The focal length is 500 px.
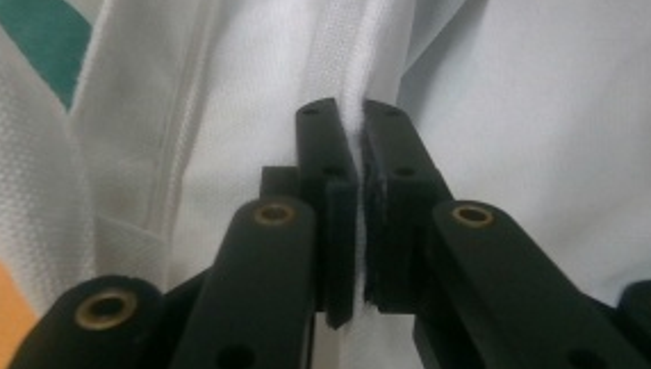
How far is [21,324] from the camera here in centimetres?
12.7

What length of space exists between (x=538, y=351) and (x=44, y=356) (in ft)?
0.172

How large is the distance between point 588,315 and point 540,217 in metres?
0.095

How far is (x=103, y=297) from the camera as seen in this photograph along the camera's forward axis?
0.062m

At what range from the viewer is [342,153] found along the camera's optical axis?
0.090 metres

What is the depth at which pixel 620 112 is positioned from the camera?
15.6cm

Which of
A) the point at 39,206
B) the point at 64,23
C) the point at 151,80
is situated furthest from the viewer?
the point at 64,23

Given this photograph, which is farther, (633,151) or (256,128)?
(633,151)

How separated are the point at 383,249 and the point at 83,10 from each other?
12.2cm

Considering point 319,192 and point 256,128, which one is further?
point 256,128

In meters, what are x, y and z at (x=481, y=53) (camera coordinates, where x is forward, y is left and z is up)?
(0.160, -0.050, 0.042)

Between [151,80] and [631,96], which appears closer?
[151,80]

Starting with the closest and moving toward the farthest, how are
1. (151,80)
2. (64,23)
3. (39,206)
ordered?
(39,206), (151,80), (64,23)

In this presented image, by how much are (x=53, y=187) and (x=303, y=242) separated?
1.71 inches

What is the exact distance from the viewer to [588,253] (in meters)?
0.144

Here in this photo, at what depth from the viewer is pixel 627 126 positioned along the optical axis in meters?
0.156

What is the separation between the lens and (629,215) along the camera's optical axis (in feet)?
0.481

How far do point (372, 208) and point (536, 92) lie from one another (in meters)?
0.098

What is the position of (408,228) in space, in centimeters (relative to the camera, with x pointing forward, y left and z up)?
(8.1, -1.3, -0.7)

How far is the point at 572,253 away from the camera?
0.474 feet

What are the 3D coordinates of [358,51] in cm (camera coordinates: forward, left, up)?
(10.9, -0.7, 2.9)

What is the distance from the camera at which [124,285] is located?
0.064 metres
